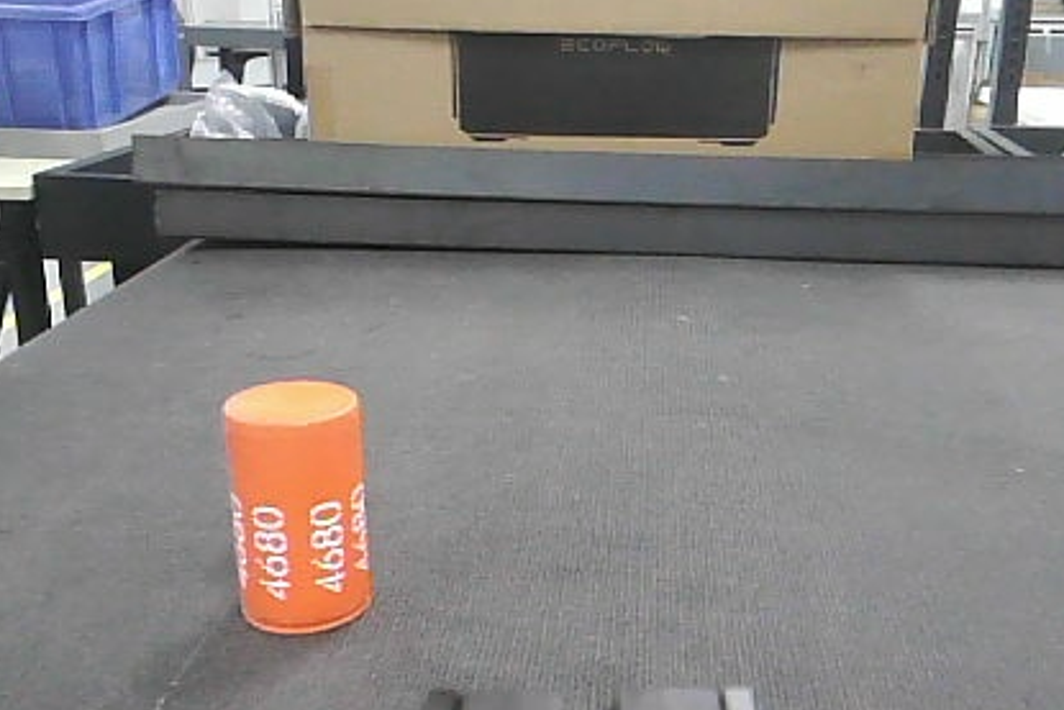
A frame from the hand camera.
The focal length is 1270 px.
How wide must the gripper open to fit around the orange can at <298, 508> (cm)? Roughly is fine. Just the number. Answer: 4
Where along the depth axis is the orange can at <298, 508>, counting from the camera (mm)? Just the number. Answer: 419
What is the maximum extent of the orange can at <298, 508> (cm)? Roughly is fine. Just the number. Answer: 9
